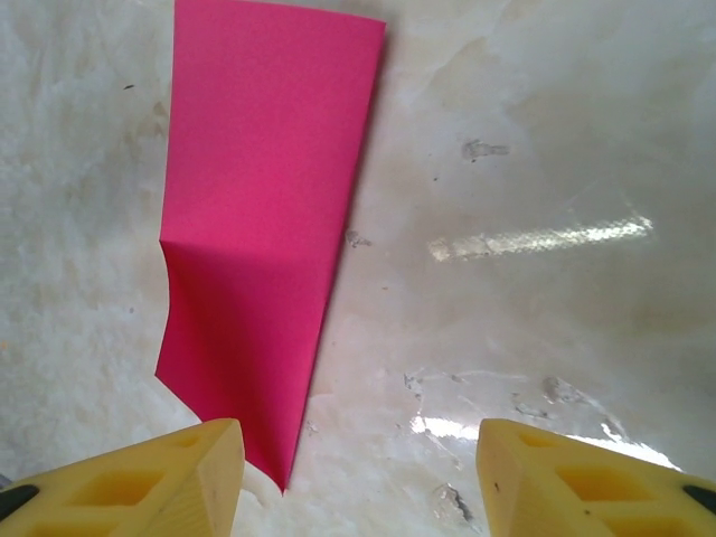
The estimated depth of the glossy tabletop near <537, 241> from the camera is 12.0 cm.
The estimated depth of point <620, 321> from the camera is 11.0 cm.
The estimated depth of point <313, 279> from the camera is 16.9 cm.
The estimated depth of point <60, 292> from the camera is 32.8 cm.
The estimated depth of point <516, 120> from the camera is 12.1 cm.
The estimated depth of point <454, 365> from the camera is 13.8 cm.
